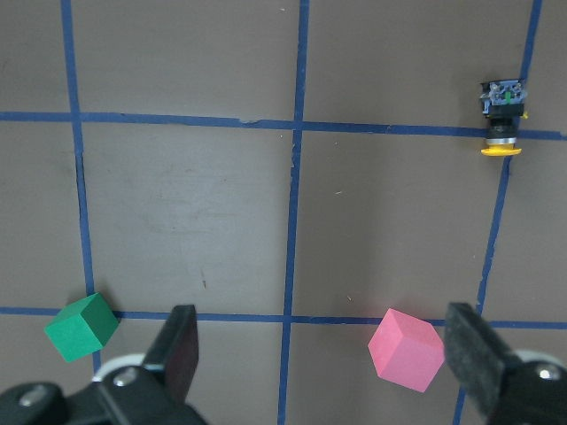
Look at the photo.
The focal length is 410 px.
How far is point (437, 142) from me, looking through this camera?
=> 45.8 cm.
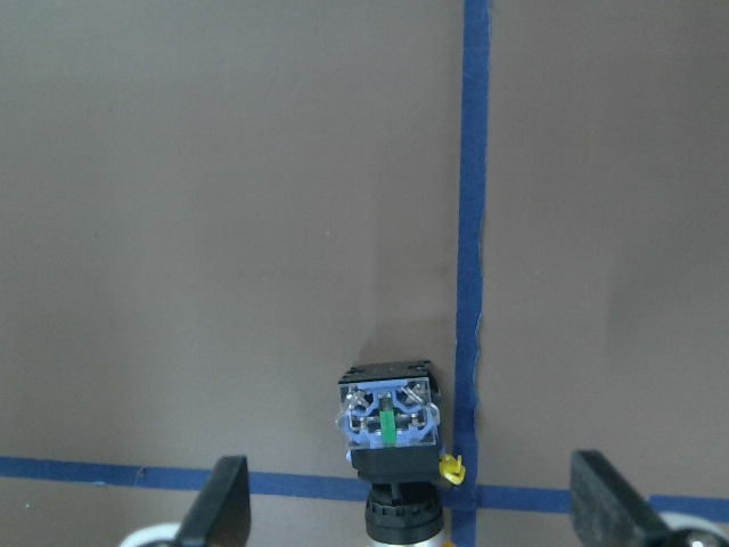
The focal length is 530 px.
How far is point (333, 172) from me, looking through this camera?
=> 20.7 cm.
